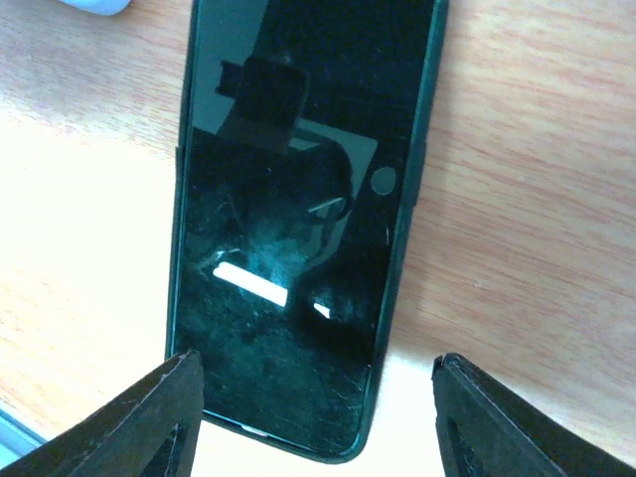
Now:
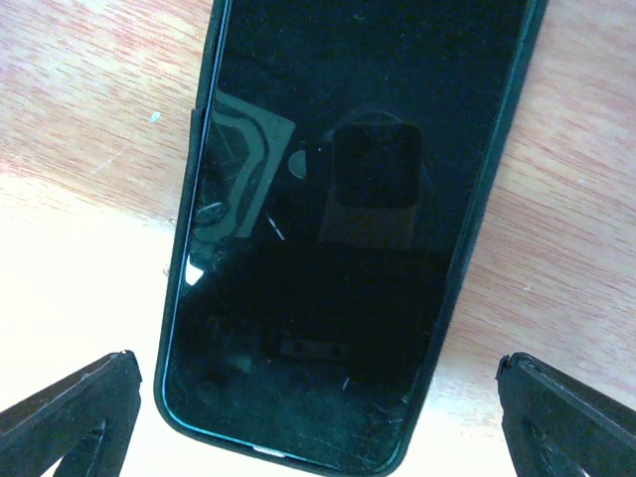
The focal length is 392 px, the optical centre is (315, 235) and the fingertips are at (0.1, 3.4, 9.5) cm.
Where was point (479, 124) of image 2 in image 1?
[398, 136]
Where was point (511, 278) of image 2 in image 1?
[461, 275]
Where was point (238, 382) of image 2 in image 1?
[225, 368]
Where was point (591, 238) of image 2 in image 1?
[538, 234]
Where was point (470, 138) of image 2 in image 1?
[393, 147]
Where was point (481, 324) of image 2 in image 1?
[437, 320]
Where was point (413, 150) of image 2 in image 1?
[343, 169]
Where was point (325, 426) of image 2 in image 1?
[296, 410]
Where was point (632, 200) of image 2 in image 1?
[575, 193]
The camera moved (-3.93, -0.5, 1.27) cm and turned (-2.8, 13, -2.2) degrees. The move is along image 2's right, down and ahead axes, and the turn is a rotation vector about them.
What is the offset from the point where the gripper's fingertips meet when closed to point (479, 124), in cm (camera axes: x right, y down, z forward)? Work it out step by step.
Match in image 1: (398, 136)
Lens distortion: small
With the camera's turn undone = (398, 136) rotated by (2.8, -13, 2.2) degrees = (312, 119)
Shift in x = 312 − 479 = -167 px
Pixels from centre = 312 − 315 = -3 px
Depth = (focal length × move right − pixels from centre × move ahead) / shift = (392 × (-3.93) − (-3) × 1.27) / (-167) = (-1540.56 − (-3.81)) / (-167) = -1536.75 / (-167) = 9.2 cm
Right of the camera = (x − centre x) × depth / focal length = (479 − 315) × 9.2 / 392 = 3.8 cm
Down from the camera = (y − centre y) × depth / focal length = (124 − 235) × 9.2 / 392 = -2.6 cm
From the fingertips = (right, down, depth) − fingertips = (3.8, -2.6, 9.2) − (0.1, 3.4, 9.5) = (3.7, -6.0, -0.3) cm
Between the fingers? no
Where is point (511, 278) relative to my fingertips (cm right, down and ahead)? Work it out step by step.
Match in image 1: (461, 275)
Lens distortion: small
With the camera's turn undone = (461, 275) rotated by (2.8, -13, 2.2) degrees = (365, 258)
Shift in x = 365 − 511 = -146 px
Pixels from centre = 365 − 315 = 50 px
Depth = (focal length × move right − pixels from centre × move ahead) / shift = (392 × (-3.93) − 50 × 1.27) / (-146) = (-1540.56 − 63.5) / (-146) = -1604.06 / (-146) = 11.0 cm
Right of the camera = (x − centre x) × depth / focal length = (511 − 315) × 11.0 / 392 = 5.5 cm
Down from the camera = (y − centre y) × depth / focal length = (278 − 235) × 11.0 / 392 = 1.2 cm
From the fingertips = (right, down, depth) − fingertips = (5.5, 1.2, 11.0) − (0.1, 3.4, 9.5) = (5.4, -2.2, 1.5) cm
Between the fingers? no
